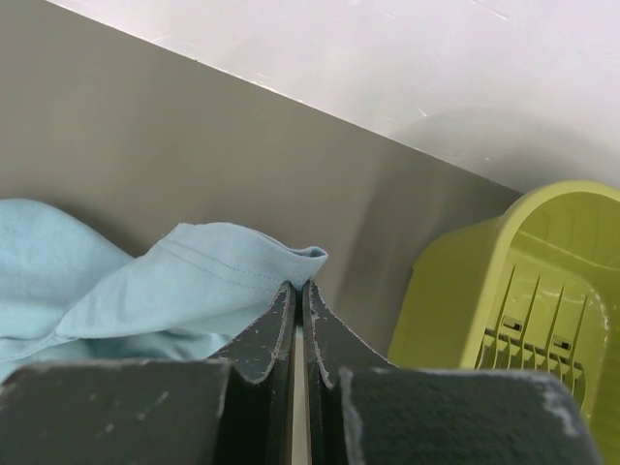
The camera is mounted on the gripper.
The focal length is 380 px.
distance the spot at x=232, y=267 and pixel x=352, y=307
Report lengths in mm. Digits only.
227

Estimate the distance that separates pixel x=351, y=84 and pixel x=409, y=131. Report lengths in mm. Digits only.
85

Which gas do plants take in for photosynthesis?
Carbon dioxide

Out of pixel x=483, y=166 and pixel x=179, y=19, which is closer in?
pixel x=179, y=19

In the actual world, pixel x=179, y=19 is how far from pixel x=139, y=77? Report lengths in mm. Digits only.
74

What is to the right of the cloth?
A yellow-green basket

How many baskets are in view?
One basket

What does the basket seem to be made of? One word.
Plastic

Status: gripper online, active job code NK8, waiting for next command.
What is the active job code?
The active job code is NK8.

